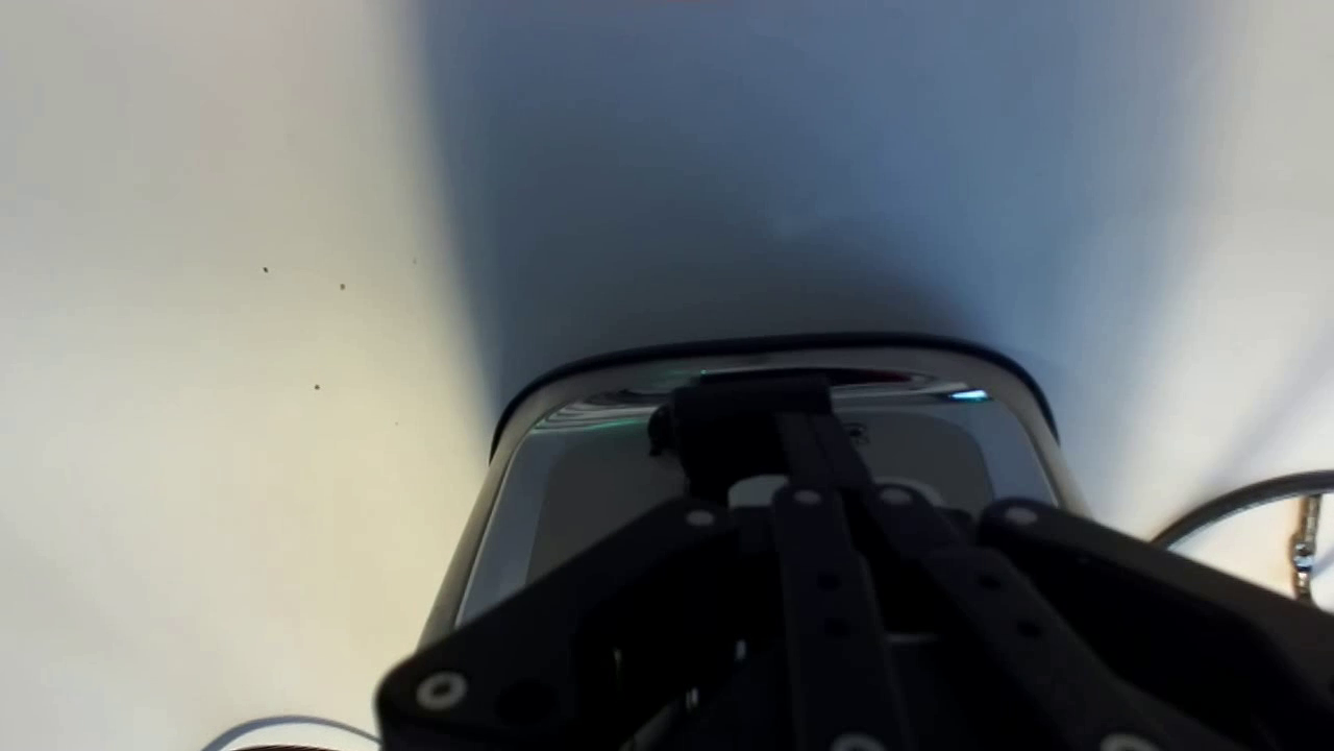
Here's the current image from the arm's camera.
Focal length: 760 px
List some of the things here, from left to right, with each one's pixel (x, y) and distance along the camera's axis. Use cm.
silver metal tray: [572, 463], 19.5 cm
black cable: [1256, 494], 23.8 cm

